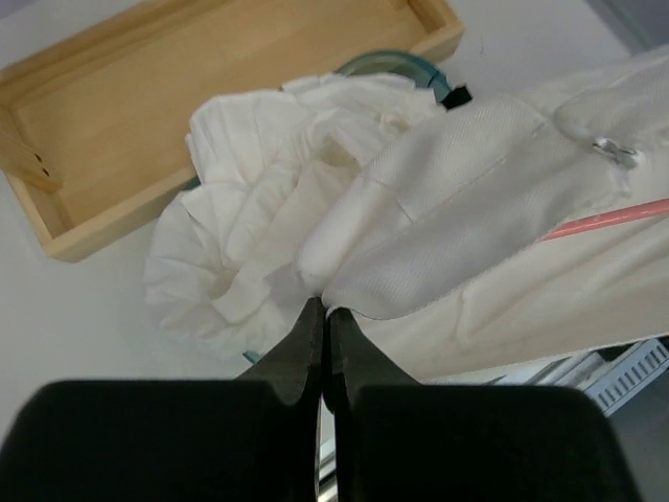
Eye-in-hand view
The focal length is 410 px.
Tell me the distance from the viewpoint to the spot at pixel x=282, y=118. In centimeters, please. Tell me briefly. Approximately 37.0 centimetres.
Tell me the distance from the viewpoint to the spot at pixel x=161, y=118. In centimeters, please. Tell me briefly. Approximately 52.9 centimetres.
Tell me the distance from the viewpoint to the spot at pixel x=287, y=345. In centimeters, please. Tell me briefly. Approximately 9.7 centimetres.
